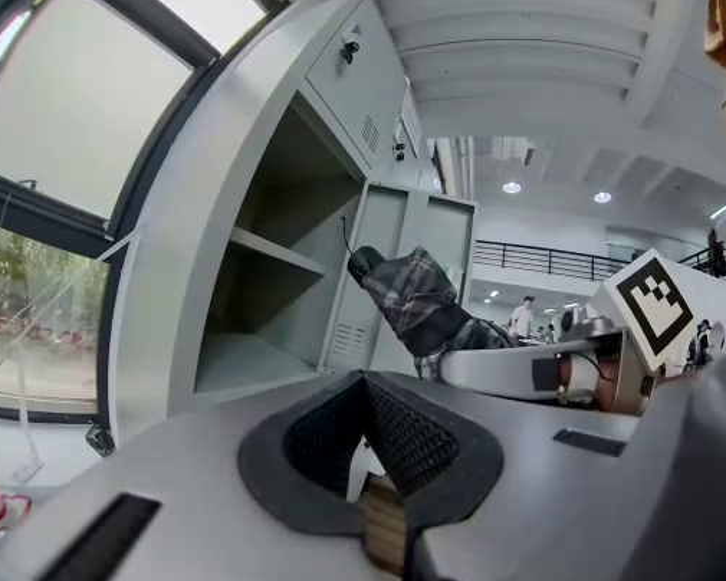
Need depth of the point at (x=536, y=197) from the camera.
488.5cm

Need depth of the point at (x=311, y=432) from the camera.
7.3cm

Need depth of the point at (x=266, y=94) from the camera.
20.6cm

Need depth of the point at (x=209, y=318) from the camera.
54.8cm

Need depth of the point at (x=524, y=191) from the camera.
503.6cm

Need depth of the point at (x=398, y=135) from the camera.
56.1cm

